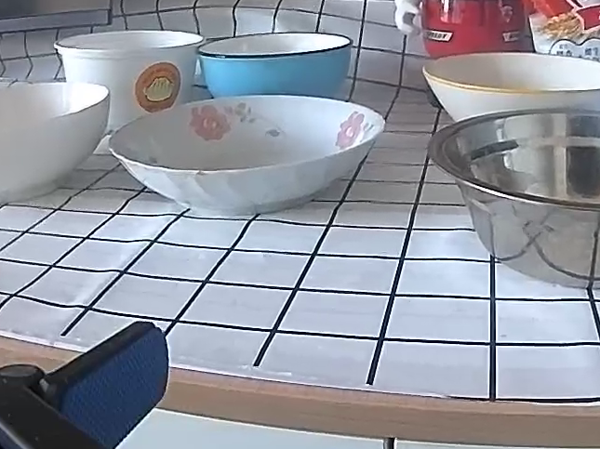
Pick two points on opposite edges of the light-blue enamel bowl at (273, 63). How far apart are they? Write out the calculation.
Actual span: about 12.8 cm
Edge pixels: (200, 65), (351, 65)
Apparent span = 351 - 200 = 151 px
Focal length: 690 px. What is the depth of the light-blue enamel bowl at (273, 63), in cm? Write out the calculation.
Depth = focal length * actual span / apparent span = 690 * 12.8 / 151 = 58.5 cm
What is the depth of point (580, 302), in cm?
30.4
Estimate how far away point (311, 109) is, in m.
0.526
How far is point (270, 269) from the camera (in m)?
0.344
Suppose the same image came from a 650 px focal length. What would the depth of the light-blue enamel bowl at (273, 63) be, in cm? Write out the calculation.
Depth = focal length * actual span / apparent span = 650 * 12.8 / 151 = 55.1 cm
